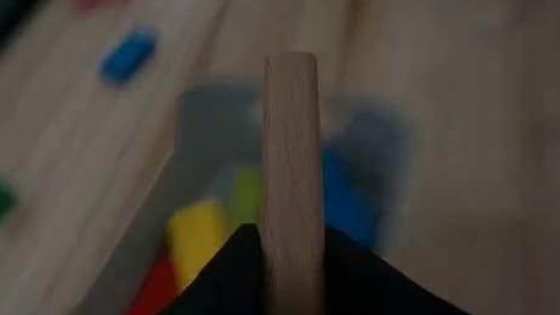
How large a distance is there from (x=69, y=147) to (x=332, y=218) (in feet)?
0.845

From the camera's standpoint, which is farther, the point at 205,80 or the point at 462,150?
the point at 205,80

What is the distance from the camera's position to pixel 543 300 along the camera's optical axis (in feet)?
0.722

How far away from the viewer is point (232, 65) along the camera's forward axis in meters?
0.376

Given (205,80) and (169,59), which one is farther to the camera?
(169,59)

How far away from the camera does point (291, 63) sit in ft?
0.356

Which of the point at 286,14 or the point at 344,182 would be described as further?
the point at 286,14

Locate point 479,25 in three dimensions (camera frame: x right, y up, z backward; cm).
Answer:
(17.4, 11.5, -36.2)

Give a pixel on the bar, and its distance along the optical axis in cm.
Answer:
[289, 186], 9.5 cm

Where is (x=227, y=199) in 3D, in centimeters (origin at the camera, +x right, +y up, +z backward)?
(-3.7, -2.9, -27.4)

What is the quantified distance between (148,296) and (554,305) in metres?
0.224

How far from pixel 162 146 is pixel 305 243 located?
0.861 feet

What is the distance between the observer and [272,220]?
0.300 ft

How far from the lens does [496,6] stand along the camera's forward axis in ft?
1.226

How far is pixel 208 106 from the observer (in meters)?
0.231

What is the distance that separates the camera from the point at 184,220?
23.8 centimetres

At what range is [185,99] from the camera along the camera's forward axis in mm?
236

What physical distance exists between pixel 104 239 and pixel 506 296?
0.261m
